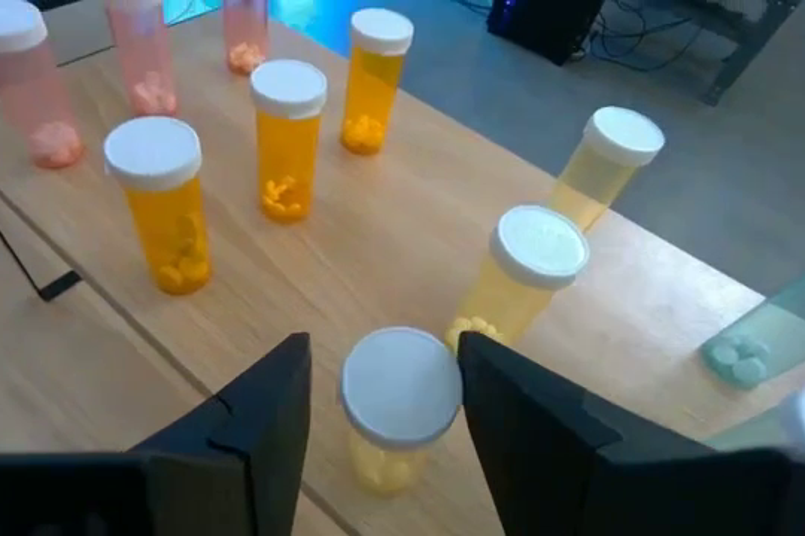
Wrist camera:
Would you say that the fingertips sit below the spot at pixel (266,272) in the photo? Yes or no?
Yes.
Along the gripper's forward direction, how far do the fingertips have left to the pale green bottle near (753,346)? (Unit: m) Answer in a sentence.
The forward distance from the fingertips along the gripper's pointing direction to the pale green bottle near (753,346) is 0.063 metres.
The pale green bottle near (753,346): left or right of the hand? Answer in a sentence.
For alignment with the pale green bottle near (753,346), the direction of travel is right.
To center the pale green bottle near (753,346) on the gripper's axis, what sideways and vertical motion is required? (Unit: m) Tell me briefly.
It's 0.143 metres to the right and 0.035 metres down.
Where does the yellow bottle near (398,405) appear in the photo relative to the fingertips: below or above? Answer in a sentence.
The yellow bottle near (398,405) appears below the fingertips in the photo.
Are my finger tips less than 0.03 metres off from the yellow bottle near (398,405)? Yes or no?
yes
